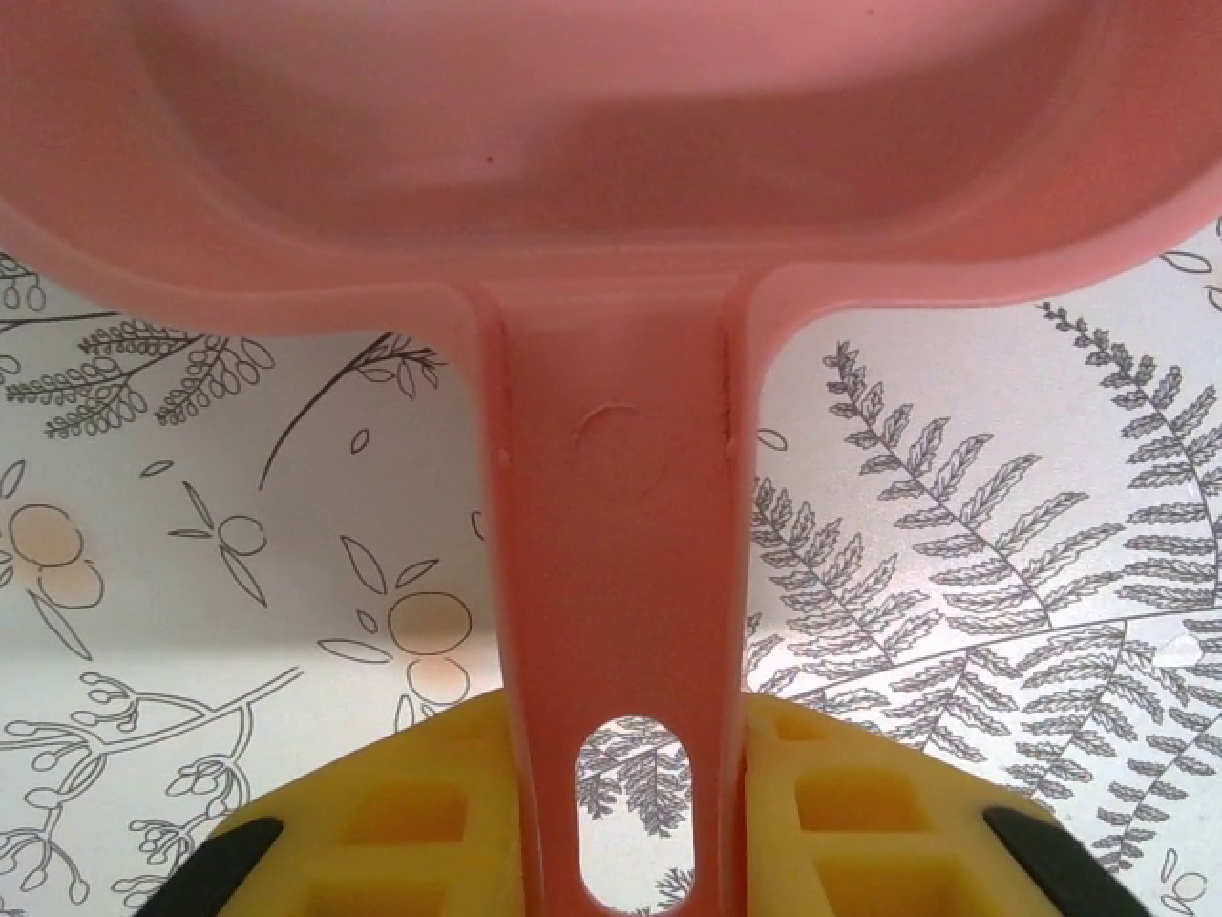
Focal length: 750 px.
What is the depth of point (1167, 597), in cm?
11.3
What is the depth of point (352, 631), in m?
0.11
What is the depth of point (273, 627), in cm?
11.4
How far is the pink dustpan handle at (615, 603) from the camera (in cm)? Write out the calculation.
True size ≈ 2.3 cm
Edge pixels: (500, 605), (740, 601)
Size in pixels = √((740 − 500)² + (605 − 601)²) = 240 px
Depth = focal length × true size ÷ size in pixels = 750 × 2.3 ÷ 240 = 7.2 cm
